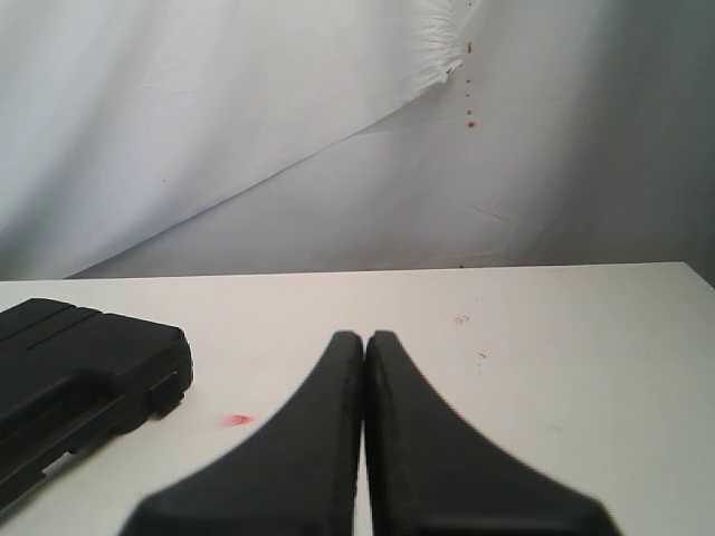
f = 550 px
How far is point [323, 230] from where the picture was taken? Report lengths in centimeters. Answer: 96.1cm
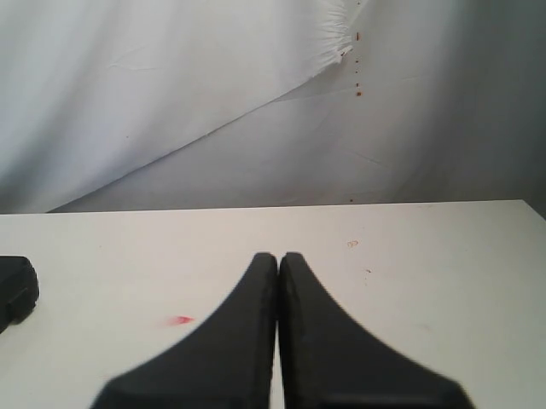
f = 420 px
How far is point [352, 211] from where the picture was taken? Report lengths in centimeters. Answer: 67.1cm
